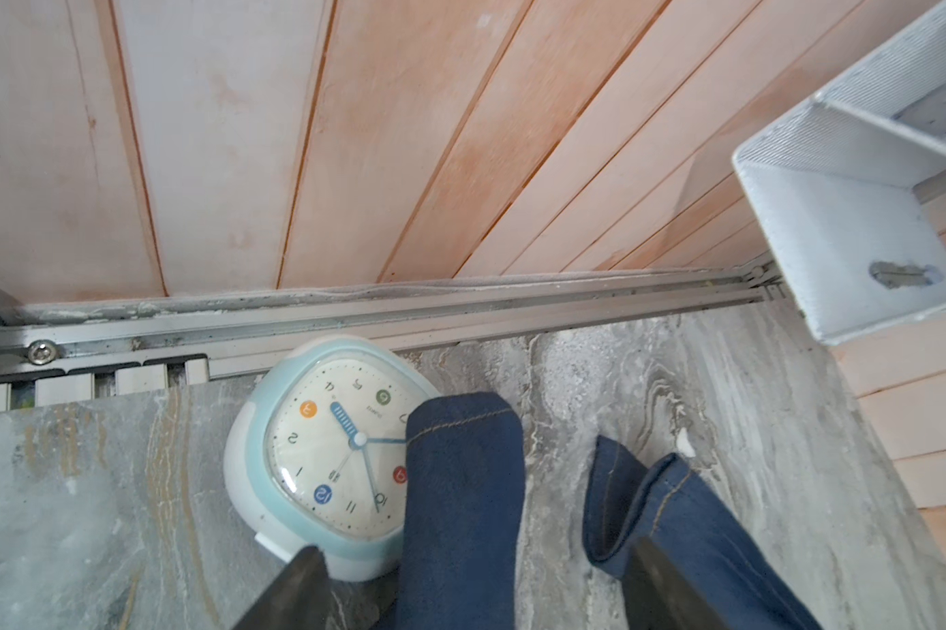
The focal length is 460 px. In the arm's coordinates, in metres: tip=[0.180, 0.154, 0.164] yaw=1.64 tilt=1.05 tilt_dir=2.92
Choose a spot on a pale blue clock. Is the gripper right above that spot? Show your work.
Pale blue clock: pixel (324, 448)
Going straight down, the gripper lands at: (322, 581)
Error right in the image ≈ -0.013 m
Error up in the image ≈ 0.051 m
Image right, in the arm's axes = (cos(yaw), sin(yaw)) = (cos(1.64), sin(1.64)) = (-0.069, 0.998)
Image up, in the arm's axes = (-sin(yaw), cos(yaw)) = (-0.998, -0.069)
Move = error right × image right + error up × image up = -0.013 × (-0.069, 0.998) + 0.051 × (-0.998, -0.069) = (-0.050, -0.016) m
New position = tip + move = (0.180, 0.154) + (-0.050, -0.016) = (0.130, 0.138) m
Length of the move = √((-0.050)² + (-0.016)²) = 0.052 m
Lined up (within 0.02 m)? 0.052 ≥ 0.02, so no
